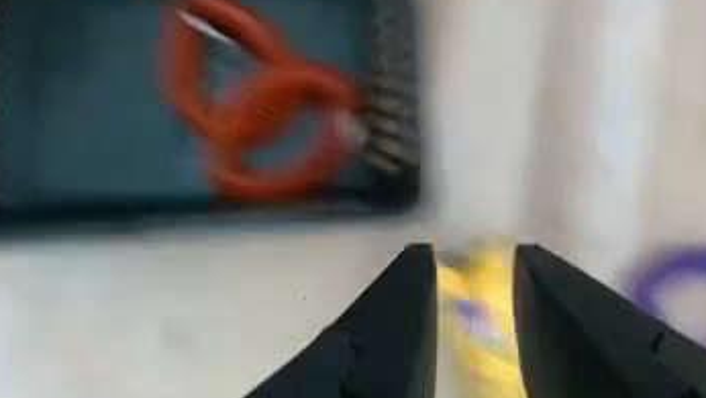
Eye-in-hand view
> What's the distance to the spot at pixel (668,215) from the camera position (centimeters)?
Looks like 23.8 centimeters.
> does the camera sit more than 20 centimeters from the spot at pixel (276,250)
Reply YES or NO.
YES
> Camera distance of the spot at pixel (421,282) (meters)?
It's roughly 0.089 meters from the lens.
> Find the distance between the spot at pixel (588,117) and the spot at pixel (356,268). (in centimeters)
Somewhere around 10.3 centimeters.
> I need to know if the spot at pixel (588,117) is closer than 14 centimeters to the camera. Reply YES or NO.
NO
